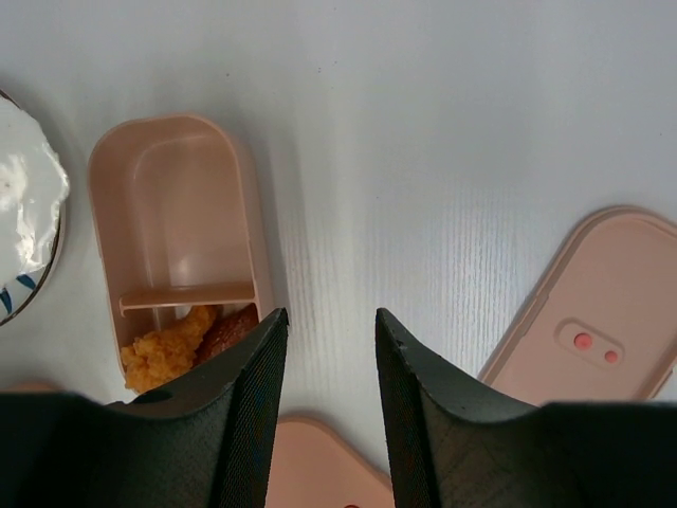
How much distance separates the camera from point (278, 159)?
That's 28.8 centimetres.
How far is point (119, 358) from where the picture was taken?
The camera is 26.9 centimetres from point (119, 358).
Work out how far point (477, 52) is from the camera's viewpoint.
Estimated at 26.7 centimetres.
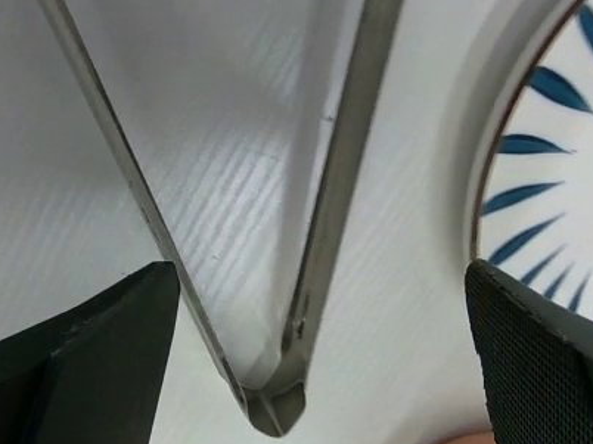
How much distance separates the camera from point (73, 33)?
That's 14.5 centimetres.
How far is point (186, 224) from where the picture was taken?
The camera is 18.1 centimetres from point (186, 224).
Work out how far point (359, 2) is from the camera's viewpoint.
Estimated at 16.8 centimetres.
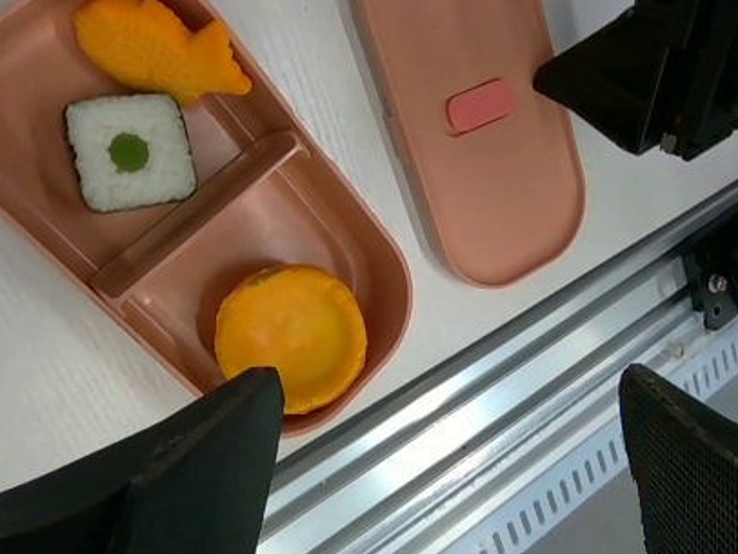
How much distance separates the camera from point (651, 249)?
That's 44.2 centimetres.
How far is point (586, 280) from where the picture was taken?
The camera is 41.9 centimetres from point (586, 280).
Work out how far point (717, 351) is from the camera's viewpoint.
Estimated at 48.2 centimetres.
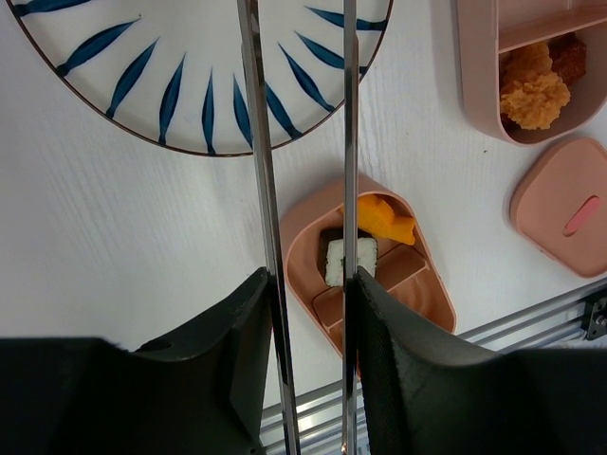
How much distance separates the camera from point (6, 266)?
That's 23.7 centimetres.
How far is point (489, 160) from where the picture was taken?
The camera is 31.2 centimetres from point (489, 160).
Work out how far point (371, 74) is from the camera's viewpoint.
Estimated at 25.2 centimetres.
